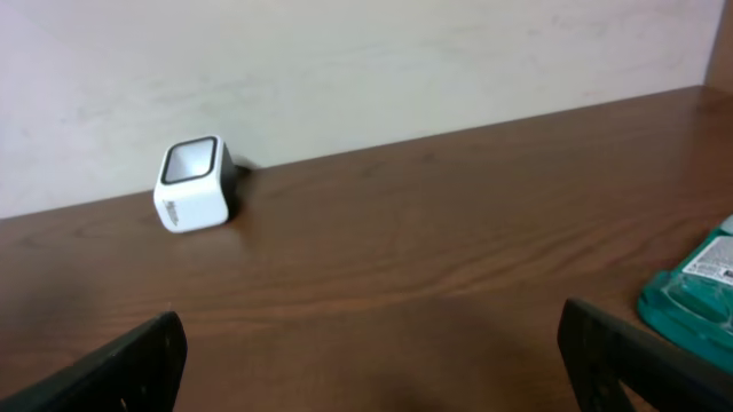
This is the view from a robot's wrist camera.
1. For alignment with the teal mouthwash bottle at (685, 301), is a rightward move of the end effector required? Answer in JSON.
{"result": true}
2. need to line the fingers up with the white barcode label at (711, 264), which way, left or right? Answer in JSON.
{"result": "right"}
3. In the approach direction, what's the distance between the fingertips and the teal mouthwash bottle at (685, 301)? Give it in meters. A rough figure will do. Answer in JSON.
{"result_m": 0.12}
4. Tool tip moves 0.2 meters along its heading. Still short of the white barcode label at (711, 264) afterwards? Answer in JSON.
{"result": false}
